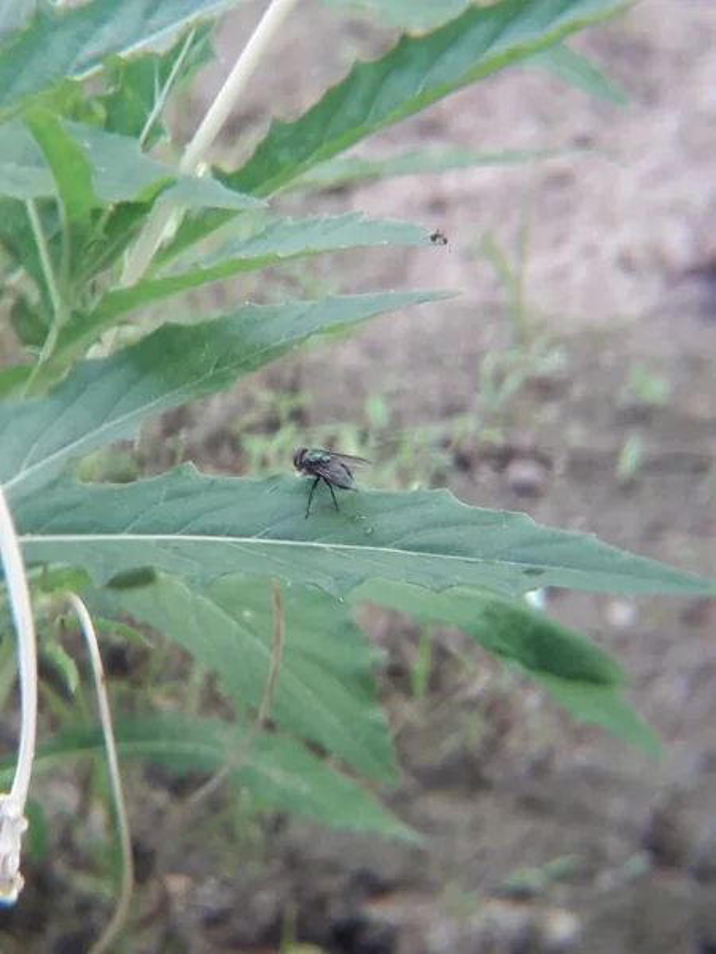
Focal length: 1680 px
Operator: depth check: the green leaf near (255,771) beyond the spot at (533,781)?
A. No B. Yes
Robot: A
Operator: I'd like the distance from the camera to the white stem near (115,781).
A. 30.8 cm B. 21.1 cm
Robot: B
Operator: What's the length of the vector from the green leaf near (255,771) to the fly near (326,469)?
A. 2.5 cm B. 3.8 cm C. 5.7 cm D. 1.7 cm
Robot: C
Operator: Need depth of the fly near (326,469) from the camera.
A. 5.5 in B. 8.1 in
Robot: B
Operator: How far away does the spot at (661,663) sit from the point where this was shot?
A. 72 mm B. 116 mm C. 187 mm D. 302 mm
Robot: D
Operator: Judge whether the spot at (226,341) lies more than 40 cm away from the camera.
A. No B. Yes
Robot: A
